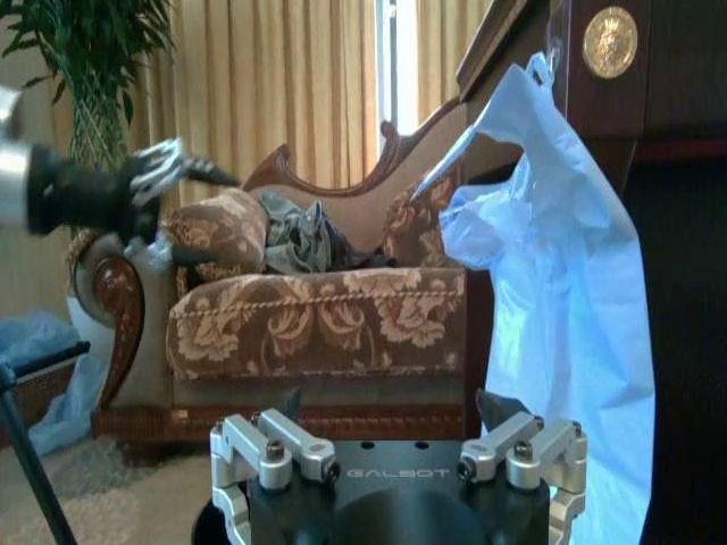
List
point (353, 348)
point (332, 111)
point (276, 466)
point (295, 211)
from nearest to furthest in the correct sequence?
point (276, 466)
point (353, 348)
point (295, 211)
point (332, 111)

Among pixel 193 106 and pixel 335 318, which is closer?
pixel 335 318

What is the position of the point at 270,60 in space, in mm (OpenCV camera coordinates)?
(-650, -1108, 2479)

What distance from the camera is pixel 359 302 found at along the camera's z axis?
1067 millimetres

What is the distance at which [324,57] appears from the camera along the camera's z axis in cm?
244.0

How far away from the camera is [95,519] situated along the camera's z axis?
1023mm

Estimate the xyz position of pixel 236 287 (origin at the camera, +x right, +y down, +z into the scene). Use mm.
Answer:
(-398, 18, 1127)

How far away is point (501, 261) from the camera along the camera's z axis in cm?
37.8

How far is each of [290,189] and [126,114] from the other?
97.5cm

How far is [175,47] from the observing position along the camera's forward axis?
248.2 centimetres

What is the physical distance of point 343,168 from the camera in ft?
8.326

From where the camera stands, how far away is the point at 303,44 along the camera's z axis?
8.030 feet

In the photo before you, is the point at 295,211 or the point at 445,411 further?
the point at 295,211

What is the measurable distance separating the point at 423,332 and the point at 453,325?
88 mm

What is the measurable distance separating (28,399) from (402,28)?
8.158 feet

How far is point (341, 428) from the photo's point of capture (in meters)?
1.146

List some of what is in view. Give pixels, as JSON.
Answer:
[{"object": "bag", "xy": [568, 295]}]

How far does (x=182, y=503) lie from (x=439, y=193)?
1309 mm
